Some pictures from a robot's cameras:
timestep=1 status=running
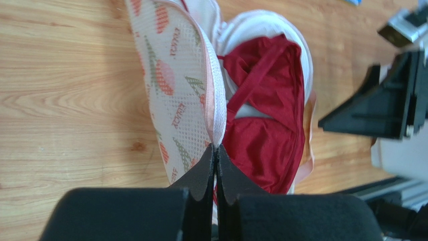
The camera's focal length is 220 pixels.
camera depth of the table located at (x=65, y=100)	229 millimeters.
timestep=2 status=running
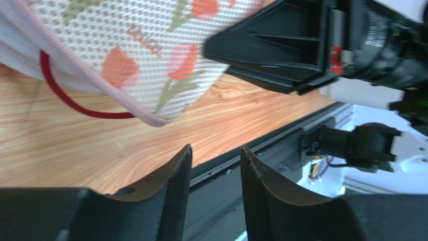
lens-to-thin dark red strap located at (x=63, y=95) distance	144 millimeters.
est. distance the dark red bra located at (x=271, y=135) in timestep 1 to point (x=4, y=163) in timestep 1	290 millimeters.
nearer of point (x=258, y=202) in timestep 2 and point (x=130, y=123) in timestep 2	Point (x=258, y=202) in timestep 2.
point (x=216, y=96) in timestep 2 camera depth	254 millimeters.
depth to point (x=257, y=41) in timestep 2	155 millimeters.
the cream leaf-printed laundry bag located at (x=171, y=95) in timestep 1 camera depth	184 millimeters.
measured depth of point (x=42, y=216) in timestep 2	31 millimeters.
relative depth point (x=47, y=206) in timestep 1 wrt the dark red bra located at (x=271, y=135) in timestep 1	-70 millimeters.
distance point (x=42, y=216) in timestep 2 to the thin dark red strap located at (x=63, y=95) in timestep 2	141 millimeters.
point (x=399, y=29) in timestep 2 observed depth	166 millimeters.
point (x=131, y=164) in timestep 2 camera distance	193 millimeters.
